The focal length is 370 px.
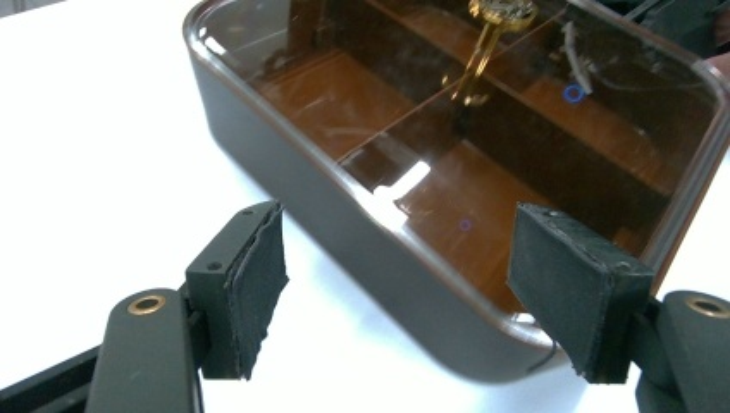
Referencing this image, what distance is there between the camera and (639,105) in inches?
10.85

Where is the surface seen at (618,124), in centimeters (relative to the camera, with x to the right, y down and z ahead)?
(19.8, -6.3, 28.6)

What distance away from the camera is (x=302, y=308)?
0.18 m

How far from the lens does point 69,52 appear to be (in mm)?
258

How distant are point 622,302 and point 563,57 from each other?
0.29 m

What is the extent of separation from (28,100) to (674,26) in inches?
17.15

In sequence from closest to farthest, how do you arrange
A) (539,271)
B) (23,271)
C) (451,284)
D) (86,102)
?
(539,271) < (451,284) < (23,271) < (86,102)

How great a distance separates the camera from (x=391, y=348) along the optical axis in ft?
0.58

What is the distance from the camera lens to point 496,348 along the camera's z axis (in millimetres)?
135

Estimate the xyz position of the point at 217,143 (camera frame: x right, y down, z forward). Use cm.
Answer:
(-9.0, -3.8, 23.0)

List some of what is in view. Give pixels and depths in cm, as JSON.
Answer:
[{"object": "box", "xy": [362, 250], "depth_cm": 16.5}]

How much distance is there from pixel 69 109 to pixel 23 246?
0.318 ft

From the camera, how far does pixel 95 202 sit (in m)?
0.20

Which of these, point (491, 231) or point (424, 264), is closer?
point (424, 264)

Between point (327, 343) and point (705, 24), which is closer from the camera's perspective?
point (327, 343)

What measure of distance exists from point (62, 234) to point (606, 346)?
0.746 feet

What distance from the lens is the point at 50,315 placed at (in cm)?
16.3

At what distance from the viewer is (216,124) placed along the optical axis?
214 mm
